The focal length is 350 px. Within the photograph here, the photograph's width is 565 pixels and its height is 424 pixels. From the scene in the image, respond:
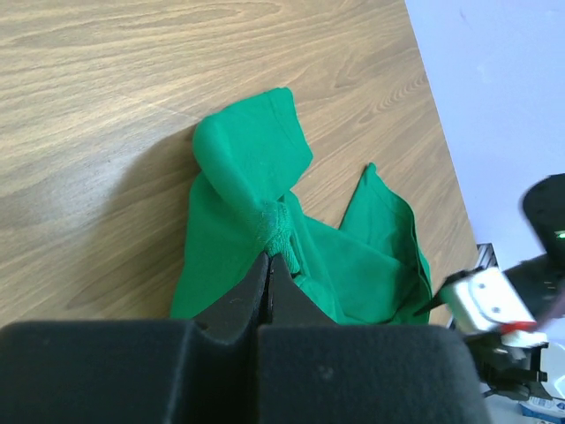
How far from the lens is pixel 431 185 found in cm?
64.0

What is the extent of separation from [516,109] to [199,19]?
0.600 meters

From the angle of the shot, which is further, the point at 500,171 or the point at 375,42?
the point at 500,171

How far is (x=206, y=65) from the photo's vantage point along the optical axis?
32.0 cm

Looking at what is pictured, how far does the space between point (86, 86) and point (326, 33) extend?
324 mm

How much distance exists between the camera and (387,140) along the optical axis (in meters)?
0.541

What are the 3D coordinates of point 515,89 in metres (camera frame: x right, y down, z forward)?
(0.419, -0.232, 0.622)

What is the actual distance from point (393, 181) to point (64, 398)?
55.1cm

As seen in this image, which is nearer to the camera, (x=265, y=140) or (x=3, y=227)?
(x=3, y=227)

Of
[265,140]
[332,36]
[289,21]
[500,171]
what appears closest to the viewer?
[265,140]

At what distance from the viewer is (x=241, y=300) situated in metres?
0.092

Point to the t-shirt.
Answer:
[247,169]

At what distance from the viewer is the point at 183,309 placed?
0.253m

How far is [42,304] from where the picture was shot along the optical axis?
21.8 centimetres

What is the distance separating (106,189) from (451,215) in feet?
2.117

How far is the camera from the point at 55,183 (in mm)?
228

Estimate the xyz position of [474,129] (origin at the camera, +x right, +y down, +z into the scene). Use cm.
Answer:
(38.2, -17.7, 69.2)

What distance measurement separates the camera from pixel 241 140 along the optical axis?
0.323 meters
